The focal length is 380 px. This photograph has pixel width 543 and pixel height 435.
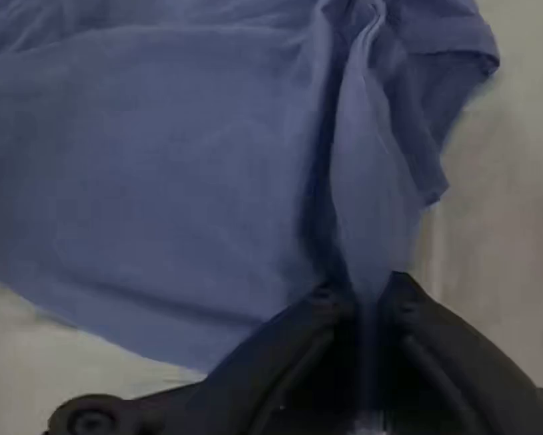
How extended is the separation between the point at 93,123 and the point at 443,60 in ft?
0.608

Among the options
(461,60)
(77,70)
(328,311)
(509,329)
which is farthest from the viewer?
(77,70)

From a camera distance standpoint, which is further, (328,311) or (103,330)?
(103,330)

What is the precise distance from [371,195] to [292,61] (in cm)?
7.5

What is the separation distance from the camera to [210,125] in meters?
0.170

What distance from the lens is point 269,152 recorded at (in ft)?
0.501

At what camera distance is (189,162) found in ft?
0.564

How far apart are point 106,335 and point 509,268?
0.579ft

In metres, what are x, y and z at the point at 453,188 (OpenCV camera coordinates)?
(0.069, -0.009, 0.134)

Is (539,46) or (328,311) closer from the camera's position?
(328,311)

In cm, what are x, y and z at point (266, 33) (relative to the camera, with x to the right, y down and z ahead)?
(-0.5, -8.4, 16.2)

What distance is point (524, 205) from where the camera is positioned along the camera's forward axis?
0.122 m

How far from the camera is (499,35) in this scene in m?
0.138

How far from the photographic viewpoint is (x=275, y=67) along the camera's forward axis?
0.159 meters

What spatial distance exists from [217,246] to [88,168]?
0.092 m

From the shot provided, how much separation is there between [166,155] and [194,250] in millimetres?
47

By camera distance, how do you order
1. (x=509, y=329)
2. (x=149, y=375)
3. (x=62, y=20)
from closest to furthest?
(x=509, y=329) < (x=149, y=375) < (x=62, y=20)

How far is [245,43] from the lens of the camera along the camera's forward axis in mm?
165

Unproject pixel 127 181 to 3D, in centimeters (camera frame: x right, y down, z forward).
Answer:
(-7.3, -1.4, 18.5)

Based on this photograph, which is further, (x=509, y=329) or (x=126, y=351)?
(x=126, y=351)

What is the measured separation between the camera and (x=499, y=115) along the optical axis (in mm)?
132

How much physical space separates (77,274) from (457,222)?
17.9 centimetres

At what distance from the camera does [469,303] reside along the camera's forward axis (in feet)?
0.407
